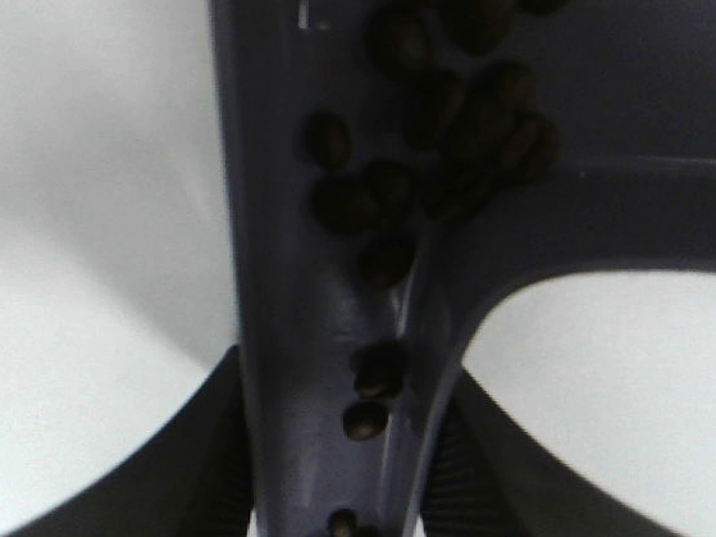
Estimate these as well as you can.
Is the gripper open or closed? Closed around the dark object, it seems
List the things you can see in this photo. dark scoop-like object, small dark brown pieces, dark gripper fingers, pale surface
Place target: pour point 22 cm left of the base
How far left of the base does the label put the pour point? 22 cm
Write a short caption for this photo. Small dark brown pieces rest in a dark scoop-like object above a pale surface.
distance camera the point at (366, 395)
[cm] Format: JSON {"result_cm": 11.8}
